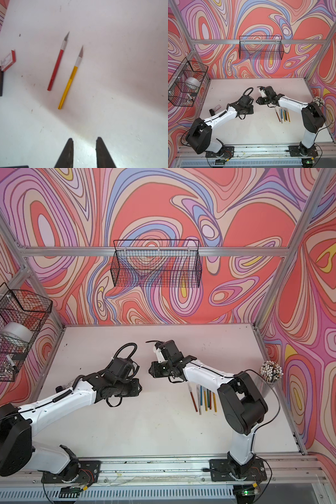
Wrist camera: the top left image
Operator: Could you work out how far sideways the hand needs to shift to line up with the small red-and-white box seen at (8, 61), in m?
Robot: About 0.255 m to the left, I think.
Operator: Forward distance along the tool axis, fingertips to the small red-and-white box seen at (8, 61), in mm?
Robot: Roughly 282 mm ahead of the tips.
